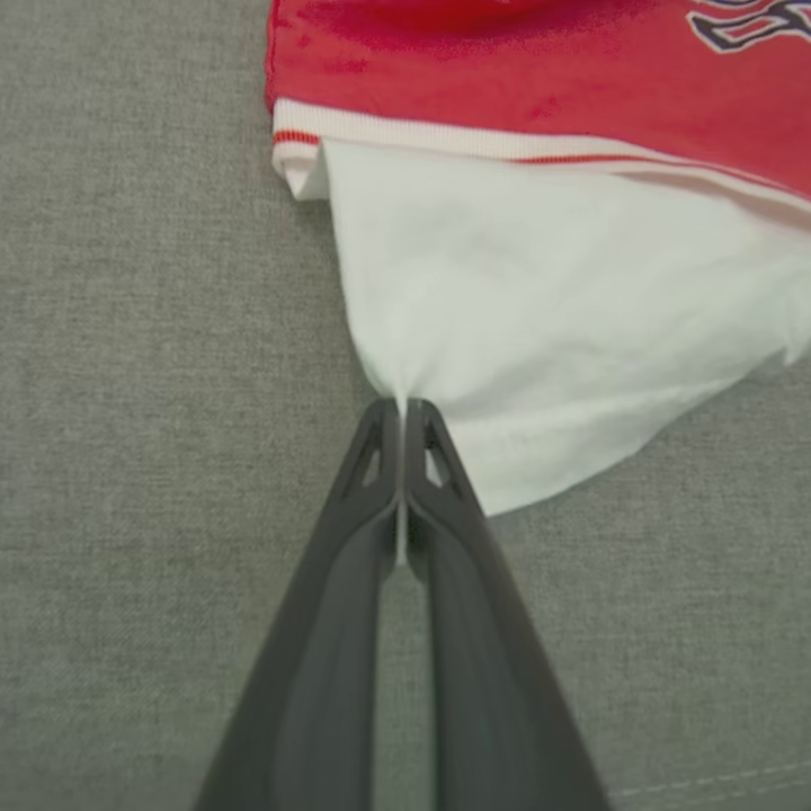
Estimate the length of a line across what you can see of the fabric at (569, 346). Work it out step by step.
Real size ≈ 7.9 cm
Edges: (551, 494), (591, 174)
Size in pixels = √((591 - 551)² + (494 - 174)²) = 322 px
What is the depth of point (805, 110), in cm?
17.2
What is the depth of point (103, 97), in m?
0.144
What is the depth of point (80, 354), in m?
0.124
